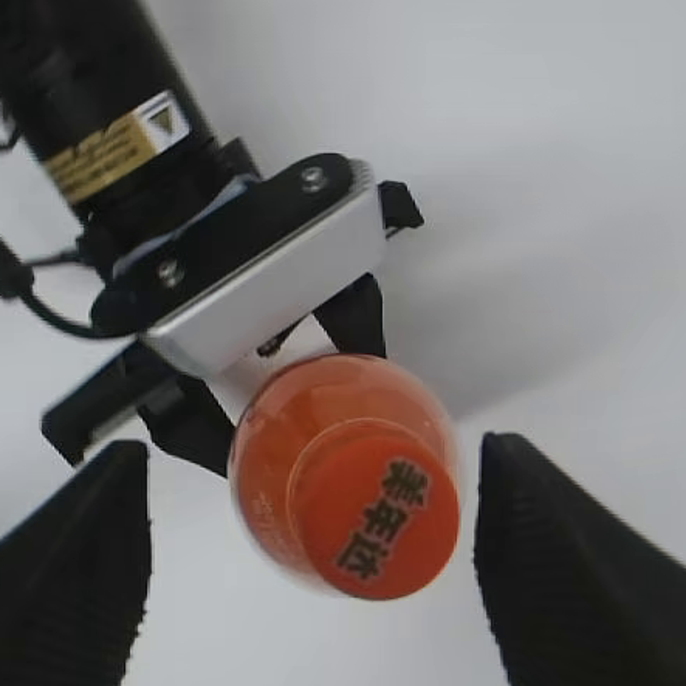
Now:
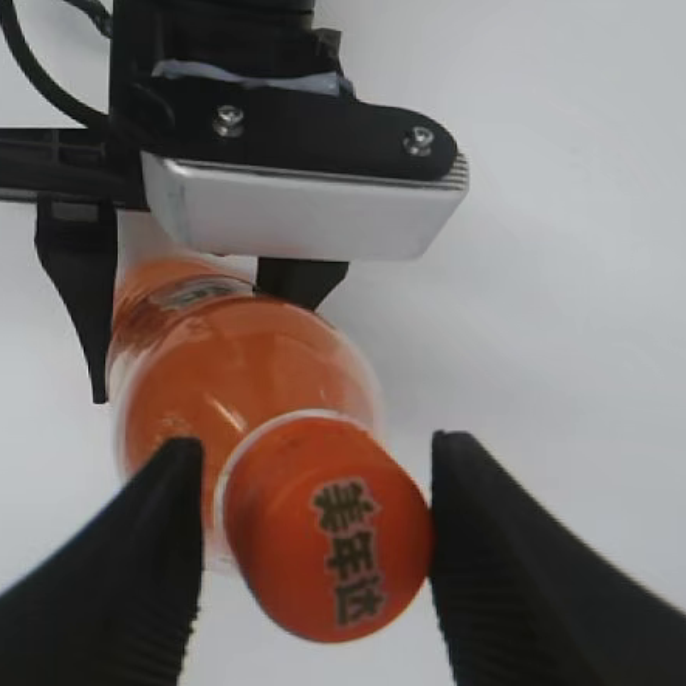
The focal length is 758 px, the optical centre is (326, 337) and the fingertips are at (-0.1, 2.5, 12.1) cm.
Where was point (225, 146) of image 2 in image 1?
[180, 291]
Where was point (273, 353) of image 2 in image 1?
[313, 406]
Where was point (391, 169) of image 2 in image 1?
[306, 213]
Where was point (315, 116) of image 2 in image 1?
[231, 220]
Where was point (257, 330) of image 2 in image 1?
[292, 395]
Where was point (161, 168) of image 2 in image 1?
[150, 338]
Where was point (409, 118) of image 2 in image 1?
[300, 168]
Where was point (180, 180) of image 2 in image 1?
[166, 336]
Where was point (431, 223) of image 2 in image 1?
[372, 223]
